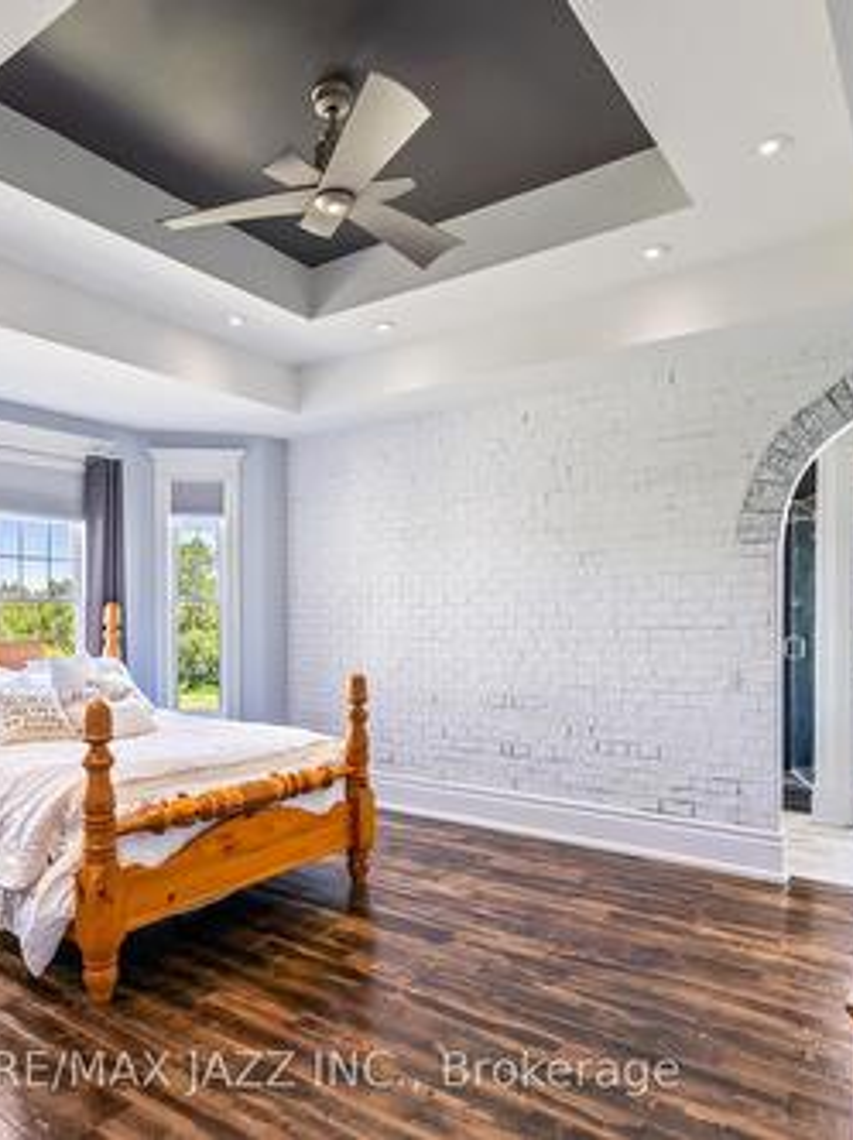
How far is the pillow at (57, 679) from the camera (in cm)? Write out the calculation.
Edge pixels: (25, 670), (93, 670)
True span ≈ 37.2 cm
Span in the image = 93 - 25 = 68 px
Focal length ≈ 820 px
Depth = focal length × true span / span in the image = 820 × 37.2 / 68 = 448.6 cm
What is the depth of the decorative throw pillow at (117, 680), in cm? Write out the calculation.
Edge pixels: (90, 660), (152, 710)
True span ≈ 44.4 cm
Span in the image = √((152 - 90)² + (710 - 660)²) = 80 px
Depth = focal length × true span / span in the image = 820 × 44.4 / 80 = 455.1 cm
